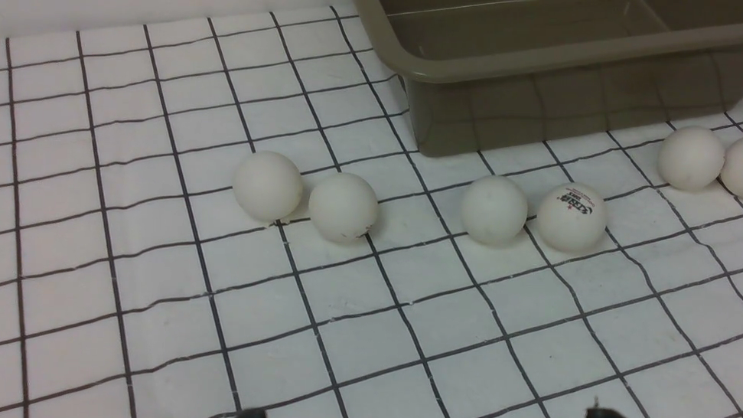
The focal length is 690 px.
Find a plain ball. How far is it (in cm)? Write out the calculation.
Position in the image: (493, 201)
Edges: (494, 176), (494, 245)
Apparent size = 245 - 176 = 69 px
True size ≈ 4.1 cm
Depth = focal length × true size / apparent size = 690 × 4.1 / 69 = 41.0 cm
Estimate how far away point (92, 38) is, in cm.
52.2
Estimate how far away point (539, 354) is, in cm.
37.6
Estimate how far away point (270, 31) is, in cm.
54.5
